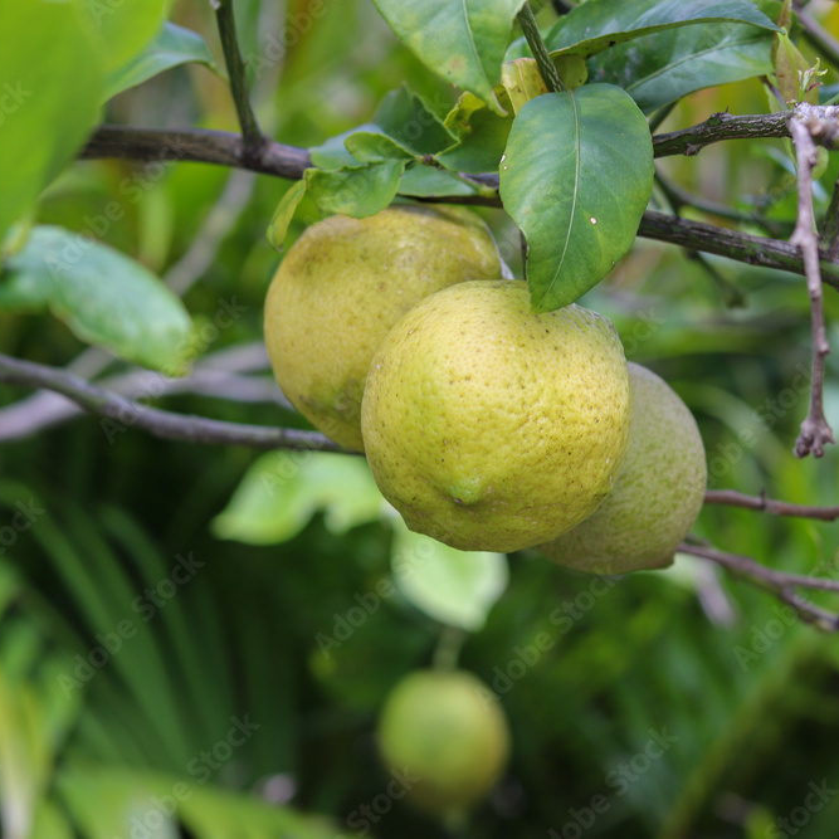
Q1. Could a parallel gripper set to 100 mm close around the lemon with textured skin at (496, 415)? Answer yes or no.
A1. Yes.

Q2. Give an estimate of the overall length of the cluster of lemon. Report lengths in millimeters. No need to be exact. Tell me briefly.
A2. 128 mm or so.

